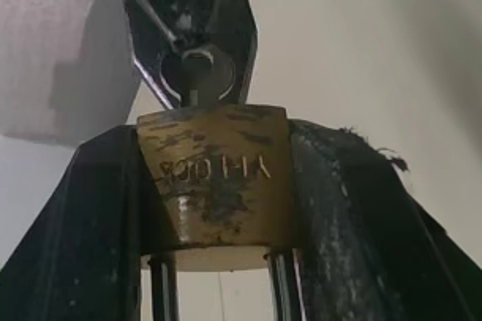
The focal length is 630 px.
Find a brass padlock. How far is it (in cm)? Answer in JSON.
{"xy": [220, 203], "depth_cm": 8.7}
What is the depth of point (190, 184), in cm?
8.9
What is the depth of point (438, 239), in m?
0.07
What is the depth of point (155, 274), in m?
0.09
